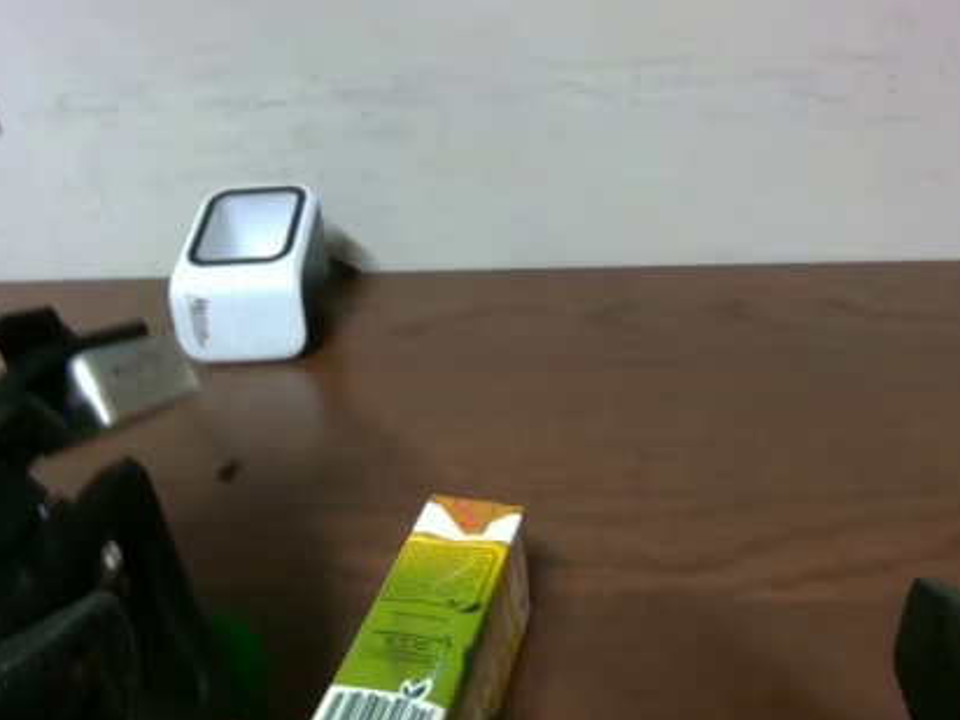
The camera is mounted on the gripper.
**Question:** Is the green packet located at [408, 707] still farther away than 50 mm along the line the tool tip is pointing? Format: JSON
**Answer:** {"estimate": true}

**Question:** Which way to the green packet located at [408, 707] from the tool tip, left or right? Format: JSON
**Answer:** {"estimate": "left"}

